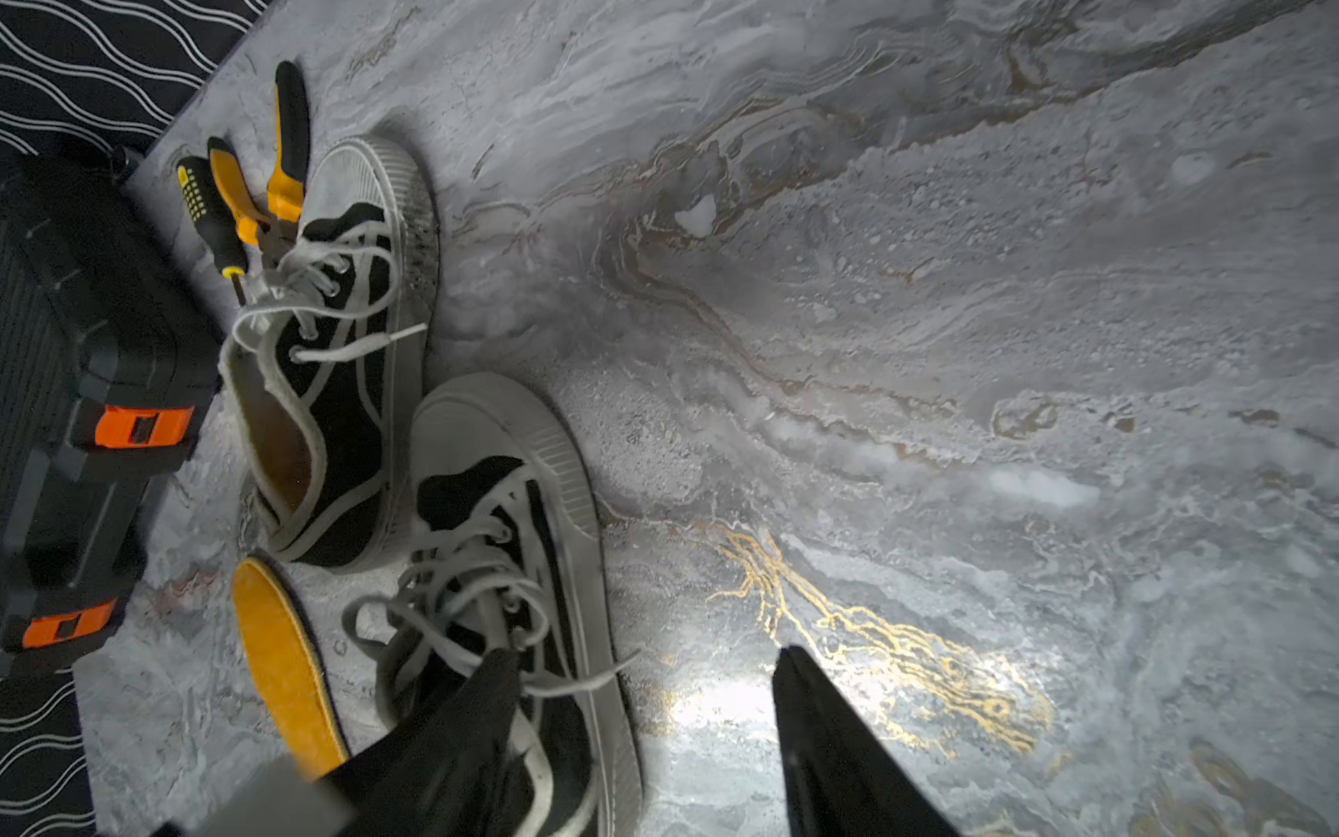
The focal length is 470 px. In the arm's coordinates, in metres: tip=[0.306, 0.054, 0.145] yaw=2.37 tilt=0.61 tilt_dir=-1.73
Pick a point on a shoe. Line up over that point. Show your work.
Shoe: pixel (323, 347)
Spot straight below the gripper: (760, 532)
Offset right in the picture ~ -0.251 m
Offset up in the picture ~ 0.088 m
Picture right, in the arm's axes = (cos(yaw), sin(yaw)) = (cos(2.37), sin(2.37)) = (-0.717, 0.697)
Picture up, in the arm's axes = (-sin(yaw), cos(yaw)) = (-0.697, -0.717)
Move = offset right * picture right + offset up * picture up = -0.251 * (-0.717, 0.697) + 0.088 * (-0.697, -0.717) = (0.119, -0.238) m
Target = tip + move = (0.306, 0.054) + (0.119, -0.238) = (0.425, -0.184) m
Length of the move = sqrt(0.119**2 + (-0.238)**2) = 0.266 m
Lined up to begin with (within 0.02 m)? 0.266 >= 0.02, so no
